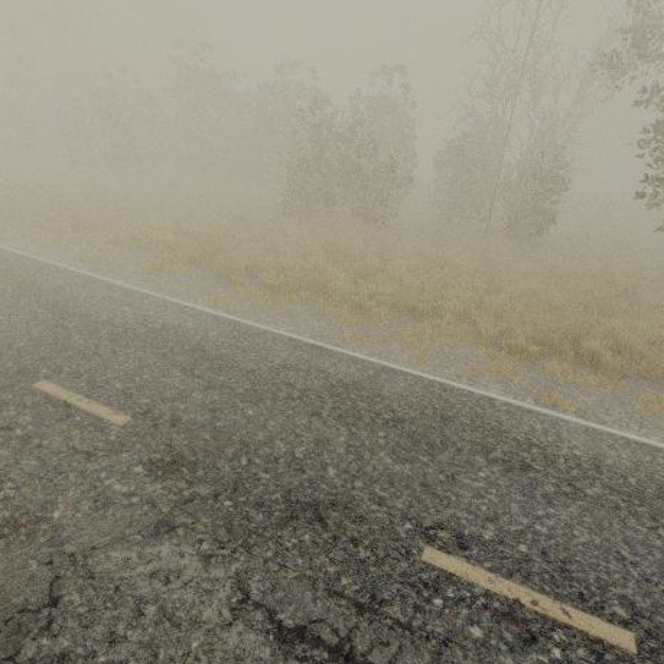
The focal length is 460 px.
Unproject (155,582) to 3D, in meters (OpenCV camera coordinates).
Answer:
(-1.37, 1.92, 3.60)

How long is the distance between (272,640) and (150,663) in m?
0.81

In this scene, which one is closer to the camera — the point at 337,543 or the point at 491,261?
the point at 337,543

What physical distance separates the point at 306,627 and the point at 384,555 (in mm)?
940

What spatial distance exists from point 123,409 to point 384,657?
3.85 meters

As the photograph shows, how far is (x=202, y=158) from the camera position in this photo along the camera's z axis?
26.3 m

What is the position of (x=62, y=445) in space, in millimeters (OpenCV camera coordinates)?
(-2834, 1178, 4825)

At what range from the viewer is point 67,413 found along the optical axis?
530 cm

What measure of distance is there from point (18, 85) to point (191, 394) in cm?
3080

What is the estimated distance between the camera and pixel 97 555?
147 inches

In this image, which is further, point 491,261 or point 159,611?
point 491,261

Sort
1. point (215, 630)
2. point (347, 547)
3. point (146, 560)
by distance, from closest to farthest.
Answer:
point (215, 630) → point (146, 560) → point (347, 547)

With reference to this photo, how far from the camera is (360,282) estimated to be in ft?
39.1

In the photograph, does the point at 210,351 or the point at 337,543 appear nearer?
the point at 337,543

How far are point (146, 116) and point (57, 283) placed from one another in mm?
21647

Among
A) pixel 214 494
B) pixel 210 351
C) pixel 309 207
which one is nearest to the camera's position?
pixel 214 494

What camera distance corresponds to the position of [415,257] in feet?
45.7

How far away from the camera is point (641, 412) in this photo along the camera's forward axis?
767 cm

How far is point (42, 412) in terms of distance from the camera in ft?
17.3

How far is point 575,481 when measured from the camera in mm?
5444

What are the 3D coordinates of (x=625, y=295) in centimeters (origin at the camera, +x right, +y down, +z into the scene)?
(850, -111, 1363)

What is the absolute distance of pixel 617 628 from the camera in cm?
377
